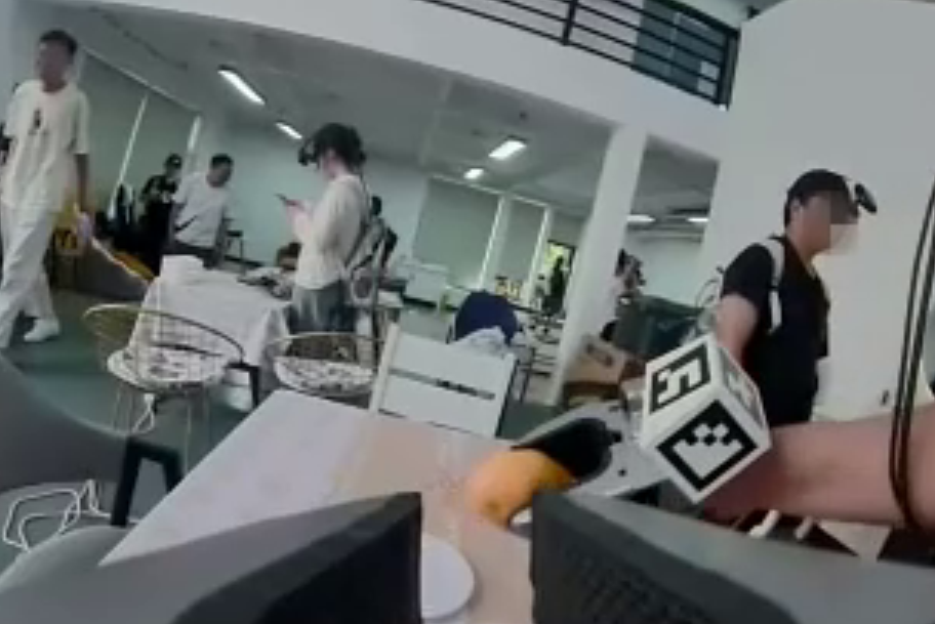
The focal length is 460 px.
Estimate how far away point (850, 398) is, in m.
2.109
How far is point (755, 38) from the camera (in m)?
3.491
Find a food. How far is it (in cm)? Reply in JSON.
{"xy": [499, 490], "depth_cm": 32.8}
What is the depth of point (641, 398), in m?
0.323
